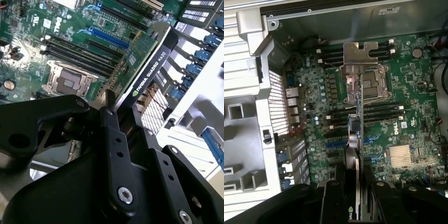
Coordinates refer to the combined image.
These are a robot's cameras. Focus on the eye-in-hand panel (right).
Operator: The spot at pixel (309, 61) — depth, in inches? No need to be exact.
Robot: roughly 15 in
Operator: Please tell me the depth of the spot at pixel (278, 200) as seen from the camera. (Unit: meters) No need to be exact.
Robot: roughly 0.09 m
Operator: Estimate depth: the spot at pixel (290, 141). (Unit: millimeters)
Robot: roughly 311 mm
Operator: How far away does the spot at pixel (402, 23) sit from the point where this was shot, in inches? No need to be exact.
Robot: roughly 13 in
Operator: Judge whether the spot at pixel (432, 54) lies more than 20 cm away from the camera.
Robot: yes
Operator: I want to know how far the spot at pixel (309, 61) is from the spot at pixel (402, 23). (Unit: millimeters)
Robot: roughly 191 mm
